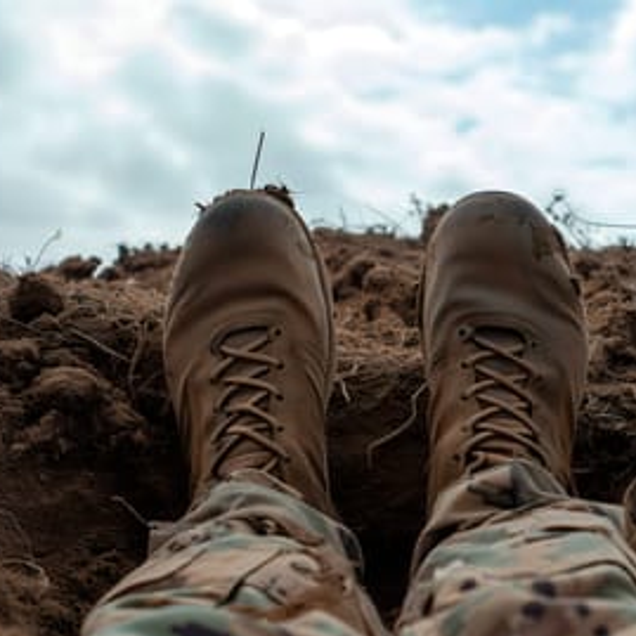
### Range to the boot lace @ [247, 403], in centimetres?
118.5 centimetres

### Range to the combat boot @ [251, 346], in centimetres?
122.5 centimetres

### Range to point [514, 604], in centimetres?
87.8 centimetres

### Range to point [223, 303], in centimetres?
125.3 centimetres

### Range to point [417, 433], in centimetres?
127.6 centimetres

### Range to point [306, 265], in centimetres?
128.4 centimetres

